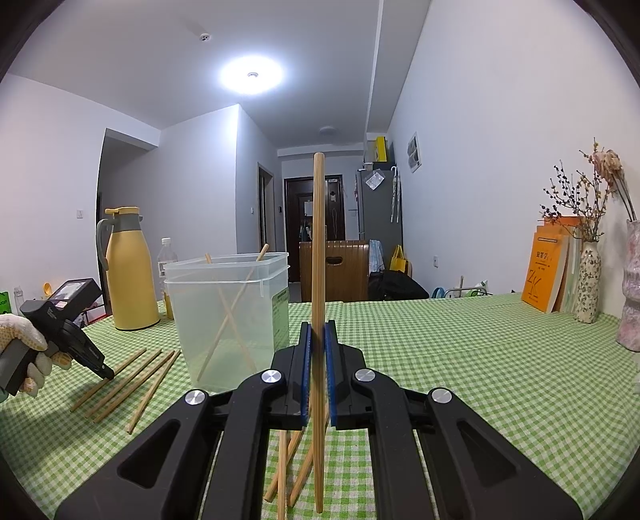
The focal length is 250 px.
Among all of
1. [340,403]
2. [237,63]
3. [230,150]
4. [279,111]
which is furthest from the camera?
[279,111]

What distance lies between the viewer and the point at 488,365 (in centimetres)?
29.0

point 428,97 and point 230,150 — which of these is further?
point 230,150

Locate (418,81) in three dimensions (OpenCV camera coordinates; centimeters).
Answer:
(87.7, -160.9, 158.0)

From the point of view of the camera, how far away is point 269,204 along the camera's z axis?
4.13 metres

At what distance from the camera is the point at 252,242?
333.0 centimetres

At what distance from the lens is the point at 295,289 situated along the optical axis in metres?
4.34

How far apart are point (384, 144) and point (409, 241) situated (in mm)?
1474

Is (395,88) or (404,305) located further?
(395,88)

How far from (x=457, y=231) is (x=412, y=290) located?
636 mm

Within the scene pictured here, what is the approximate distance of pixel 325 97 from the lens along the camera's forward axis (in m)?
2.64

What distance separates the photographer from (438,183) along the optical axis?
5.371 feet

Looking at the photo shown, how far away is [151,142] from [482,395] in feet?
13.37

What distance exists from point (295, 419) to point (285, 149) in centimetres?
502.2

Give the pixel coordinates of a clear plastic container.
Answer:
[227, 312]

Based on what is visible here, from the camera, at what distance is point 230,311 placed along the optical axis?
263 millimetres

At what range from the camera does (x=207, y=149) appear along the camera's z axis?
105.66 inches

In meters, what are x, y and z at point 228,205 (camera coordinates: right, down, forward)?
(-1.060, -0.708, 2.734)
